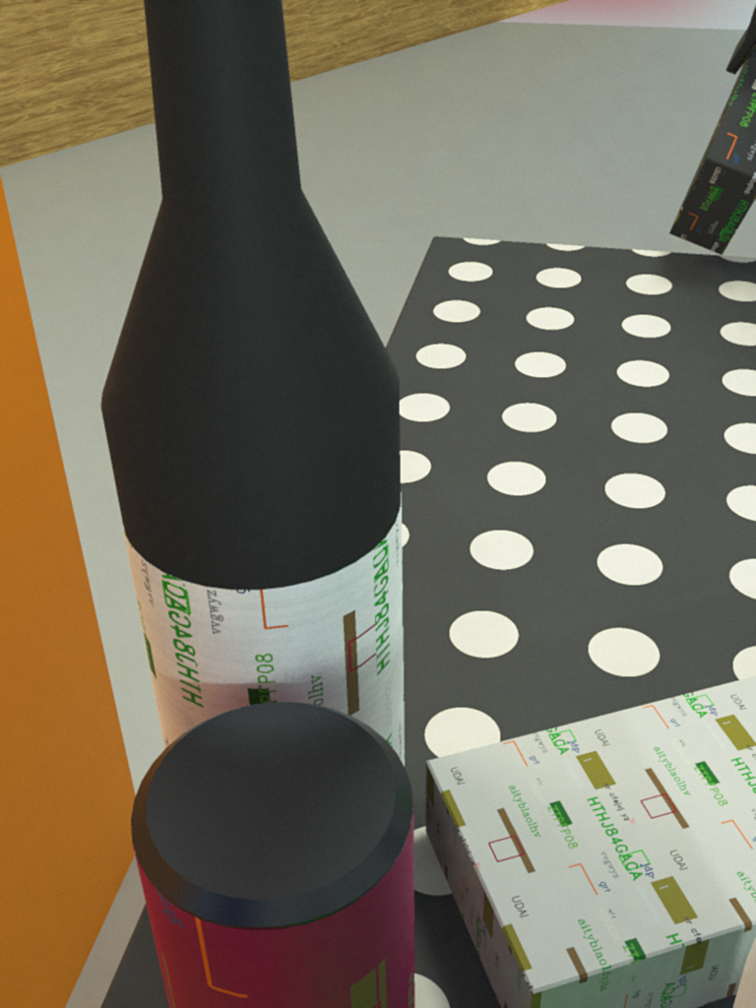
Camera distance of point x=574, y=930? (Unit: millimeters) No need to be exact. 339 mm
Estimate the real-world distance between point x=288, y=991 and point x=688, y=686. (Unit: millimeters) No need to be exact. 253 mm
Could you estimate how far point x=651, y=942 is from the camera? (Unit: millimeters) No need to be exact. 336 mm
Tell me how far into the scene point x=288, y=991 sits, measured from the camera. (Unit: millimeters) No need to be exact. 265 mm
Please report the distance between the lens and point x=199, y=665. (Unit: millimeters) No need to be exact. 312 mm
